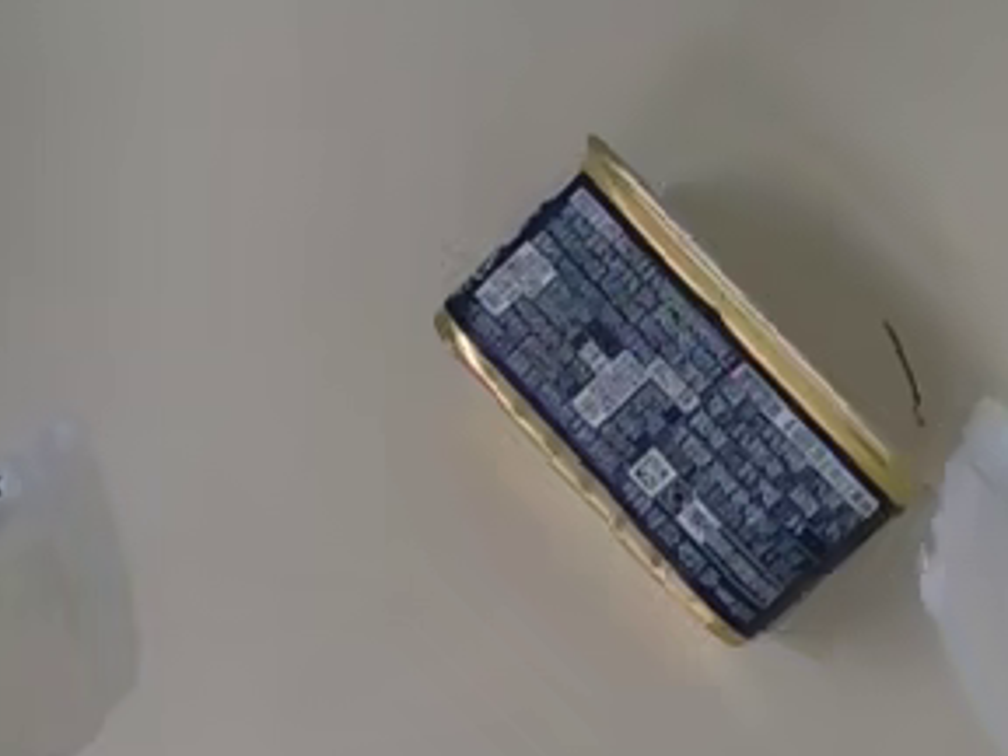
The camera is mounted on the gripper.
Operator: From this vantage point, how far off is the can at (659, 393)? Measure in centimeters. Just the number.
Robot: 27.3
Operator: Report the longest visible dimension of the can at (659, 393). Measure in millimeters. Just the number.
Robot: 93
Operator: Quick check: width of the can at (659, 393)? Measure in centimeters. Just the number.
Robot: 5.0
